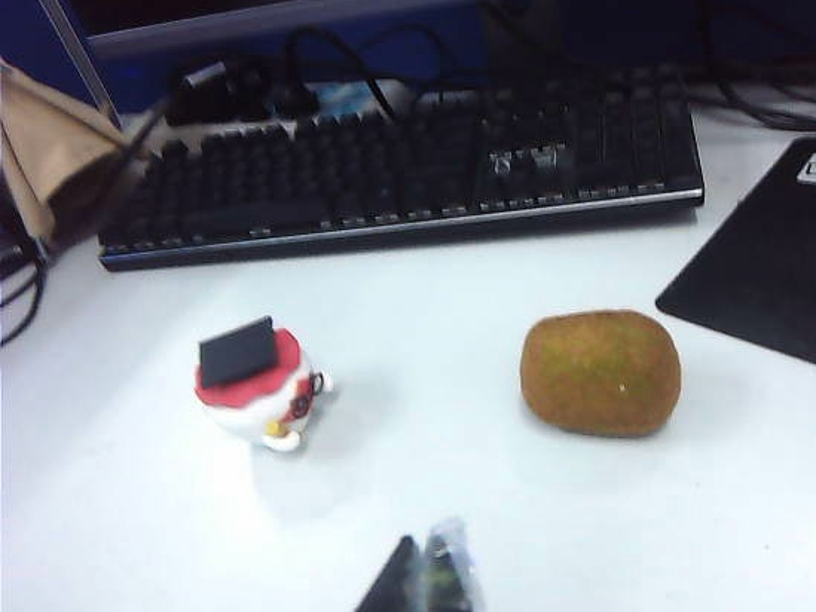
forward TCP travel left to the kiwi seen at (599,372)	15.9 cm
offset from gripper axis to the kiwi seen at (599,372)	right: 5.4 cm; down: 9.9 cm
